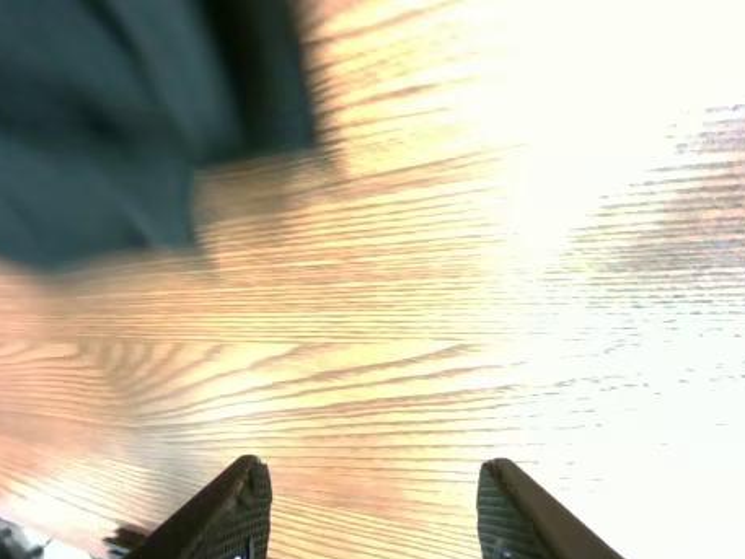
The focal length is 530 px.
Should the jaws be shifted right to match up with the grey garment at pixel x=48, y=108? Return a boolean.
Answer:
false
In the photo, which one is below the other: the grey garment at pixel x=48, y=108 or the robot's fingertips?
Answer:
the robot's fingertips
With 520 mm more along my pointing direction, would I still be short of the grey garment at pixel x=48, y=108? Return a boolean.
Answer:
false
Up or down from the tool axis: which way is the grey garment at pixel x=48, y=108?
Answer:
up
